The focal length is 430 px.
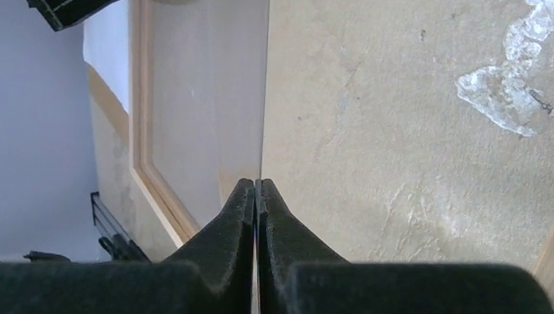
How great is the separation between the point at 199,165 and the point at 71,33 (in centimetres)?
53.1

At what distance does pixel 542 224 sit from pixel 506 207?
13 millimetres

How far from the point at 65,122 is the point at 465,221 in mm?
777

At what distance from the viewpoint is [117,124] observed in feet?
2.008

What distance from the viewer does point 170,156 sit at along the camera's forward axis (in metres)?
0.444

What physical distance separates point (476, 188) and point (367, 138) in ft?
0.190

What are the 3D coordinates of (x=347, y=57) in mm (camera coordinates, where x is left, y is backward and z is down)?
(-35, -212, -49)

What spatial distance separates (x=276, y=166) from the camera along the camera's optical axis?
278mm

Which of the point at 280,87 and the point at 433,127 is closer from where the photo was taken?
the point at 433,127

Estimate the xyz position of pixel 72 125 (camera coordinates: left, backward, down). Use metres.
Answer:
(0.388, -0.791, -0.059)

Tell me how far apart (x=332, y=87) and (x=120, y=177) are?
1.636ft

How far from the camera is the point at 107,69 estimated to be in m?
0.620

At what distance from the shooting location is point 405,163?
0.192 meters

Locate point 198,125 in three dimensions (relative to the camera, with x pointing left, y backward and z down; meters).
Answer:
(0.069, -0.374, -0.027)

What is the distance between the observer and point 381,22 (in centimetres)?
19.0

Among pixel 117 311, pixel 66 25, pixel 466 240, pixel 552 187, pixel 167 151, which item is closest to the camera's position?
pixel 117 311

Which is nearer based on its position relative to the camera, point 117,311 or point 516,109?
point 117,311

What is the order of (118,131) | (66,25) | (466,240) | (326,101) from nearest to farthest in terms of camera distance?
(466,240), (326,101), (66,25), (118,131)

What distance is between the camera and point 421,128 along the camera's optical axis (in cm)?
18.2

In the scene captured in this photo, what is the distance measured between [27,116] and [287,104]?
669 mm

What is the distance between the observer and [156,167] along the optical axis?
487 millimetres

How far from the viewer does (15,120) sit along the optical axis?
29.06 inches

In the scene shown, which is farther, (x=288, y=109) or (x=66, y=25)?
(x=66, y=25)
